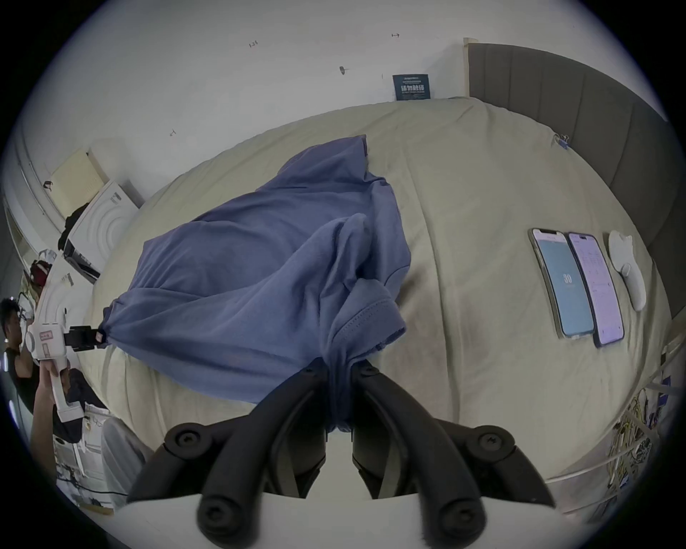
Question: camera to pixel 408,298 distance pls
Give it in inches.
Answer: Estimated at 7.2 inches.

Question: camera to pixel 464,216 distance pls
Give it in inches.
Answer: Estimated at 8.5 inches.

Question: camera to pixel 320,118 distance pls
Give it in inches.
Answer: Estimated at 23.7 inches.

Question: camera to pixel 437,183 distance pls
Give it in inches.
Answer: Estimated at 10.1 inches.

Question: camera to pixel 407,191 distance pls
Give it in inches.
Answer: Estimated at 10.2 inches.

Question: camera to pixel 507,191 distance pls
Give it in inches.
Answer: Estimated at 8.7 inches.

